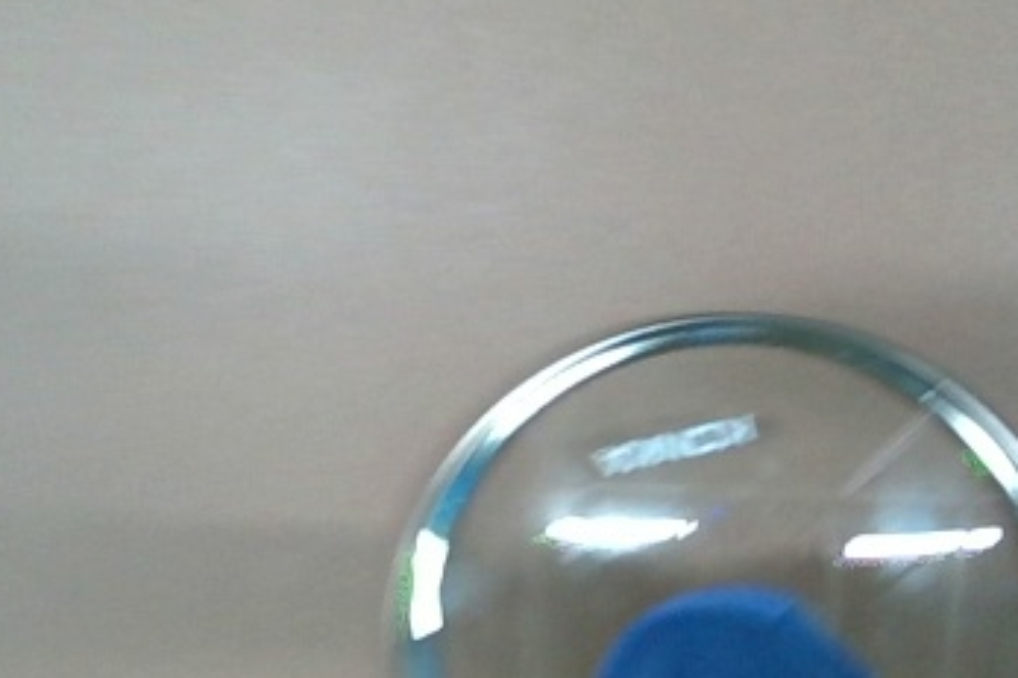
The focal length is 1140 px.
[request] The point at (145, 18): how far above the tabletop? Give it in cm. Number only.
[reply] 0.0
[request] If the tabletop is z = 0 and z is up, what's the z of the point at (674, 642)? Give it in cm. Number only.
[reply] 5.9
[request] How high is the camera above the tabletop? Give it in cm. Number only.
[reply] 28.1
